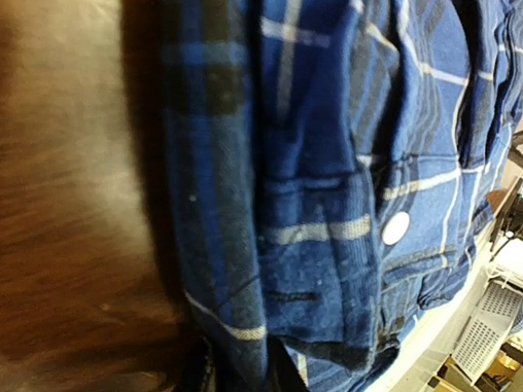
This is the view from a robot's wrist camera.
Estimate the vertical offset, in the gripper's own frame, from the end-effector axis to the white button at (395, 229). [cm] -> It's 2.3 centimeters up in the gripper's frame.
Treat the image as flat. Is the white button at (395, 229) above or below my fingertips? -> In the image, the white button at (395, 229) is above the fingertips.
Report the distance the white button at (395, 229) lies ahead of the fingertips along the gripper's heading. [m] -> 0.032 meters.
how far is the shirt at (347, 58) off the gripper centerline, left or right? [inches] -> Should be 0.7 inches to the right.
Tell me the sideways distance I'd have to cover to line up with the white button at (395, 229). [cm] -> About 5.4 centimeters to the right.
